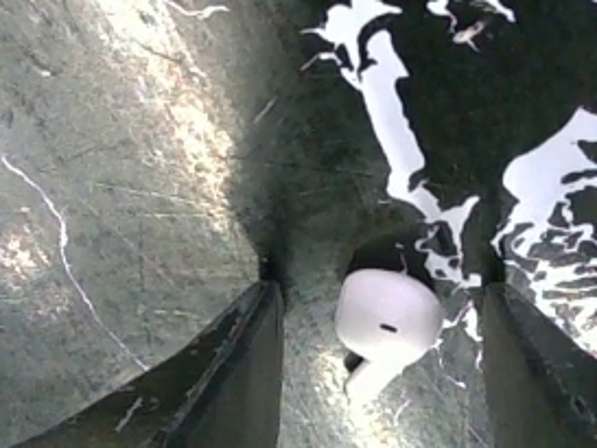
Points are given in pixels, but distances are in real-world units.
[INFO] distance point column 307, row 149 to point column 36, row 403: 8.1cm
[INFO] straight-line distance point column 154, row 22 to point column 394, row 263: 5.6cm
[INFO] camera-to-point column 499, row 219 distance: 13.9cm
